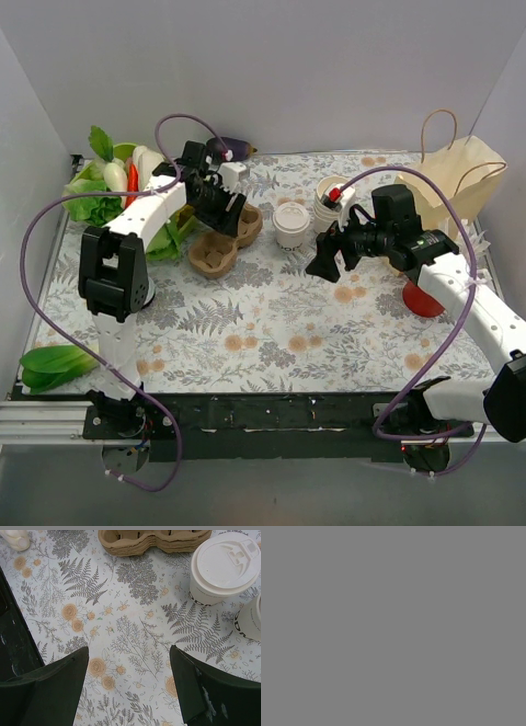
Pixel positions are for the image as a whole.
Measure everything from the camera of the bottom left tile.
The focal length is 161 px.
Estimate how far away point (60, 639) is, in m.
0.376
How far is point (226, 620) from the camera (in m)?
0.311
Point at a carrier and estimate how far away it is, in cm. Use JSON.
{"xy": [155, 540], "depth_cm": 30.2}
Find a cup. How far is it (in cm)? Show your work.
Pixel: (226, 567)
Opposite edges: (210, 538), (235, 594)
Span in the image = √((235 − 210)² + (594 − 538)²) = 61 px
Real span ≈ 8.6 cm
Depth = focal length × real span / span in the image = 161 × 8.6 / 61 = 22.7 cm
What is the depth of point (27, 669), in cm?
38.2
